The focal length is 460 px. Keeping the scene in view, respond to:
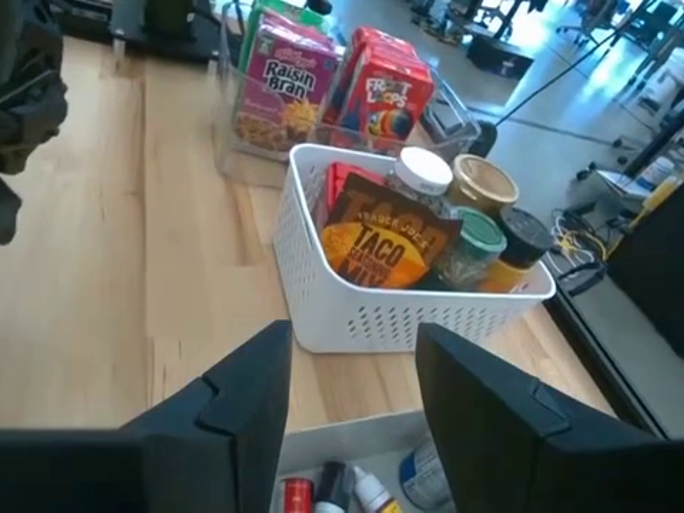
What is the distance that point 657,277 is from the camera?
7.124 ft

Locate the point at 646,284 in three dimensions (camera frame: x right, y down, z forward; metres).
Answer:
(1.416, 0.131, 2.212)

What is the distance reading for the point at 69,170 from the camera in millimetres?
365

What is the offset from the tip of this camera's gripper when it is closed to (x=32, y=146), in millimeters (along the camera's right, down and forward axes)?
(-140, -67, 84)

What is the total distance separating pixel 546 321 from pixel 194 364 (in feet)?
1.147

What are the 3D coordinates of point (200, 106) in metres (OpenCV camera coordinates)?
(-0.157, -0.166, 0.503)

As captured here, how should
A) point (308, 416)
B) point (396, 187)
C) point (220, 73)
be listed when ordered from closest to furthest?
point (308, 416) → point (396, 187) → point (220, 73)

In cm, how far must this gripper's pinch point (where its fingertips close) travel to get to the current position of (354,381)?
23.3

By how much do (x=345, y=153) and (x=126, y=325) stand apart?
8.13 inches

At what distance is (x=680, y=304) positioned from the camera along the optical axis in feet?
6.916

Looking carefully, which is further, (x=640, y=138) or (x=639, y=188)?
(x=640, y=138)

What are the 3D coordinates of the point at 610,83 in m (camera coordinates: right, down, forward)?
(2.547, -1.645, 4.501)

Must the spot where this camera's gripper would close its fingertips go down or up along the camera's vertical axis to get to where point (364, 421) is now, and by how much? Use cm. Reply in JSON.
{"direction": "down", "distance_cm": 7.0}

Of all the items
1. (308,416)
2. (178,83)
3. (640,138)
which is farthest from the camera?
(640,138)

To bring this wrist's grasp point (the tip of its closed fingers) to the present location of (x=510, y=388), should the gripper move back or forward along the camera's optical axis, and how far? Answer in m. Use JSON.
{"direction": "back", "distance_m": 0.037}

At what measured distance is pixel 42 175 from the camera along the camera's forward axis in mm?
350

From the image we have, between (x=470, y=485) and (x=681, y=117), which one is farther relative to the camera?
(x=681, y=117)

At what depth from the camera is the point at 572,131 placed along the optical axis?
151.30 inches

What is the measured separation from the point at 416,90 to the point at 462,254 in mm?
219

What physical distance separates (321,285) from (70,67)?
15.15 inches

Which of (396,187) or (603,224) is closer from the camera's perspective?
(396,187)

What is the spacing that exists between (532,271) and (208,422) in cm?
34.6

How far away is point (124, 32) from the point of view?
0.506 m

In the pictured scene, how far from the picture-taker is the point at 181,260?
1.137 feet

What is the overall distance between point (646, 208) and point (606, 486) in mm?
2730

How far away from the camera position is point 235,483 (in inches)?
2.38

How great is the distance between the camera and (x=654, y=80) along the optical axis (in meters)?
3.791
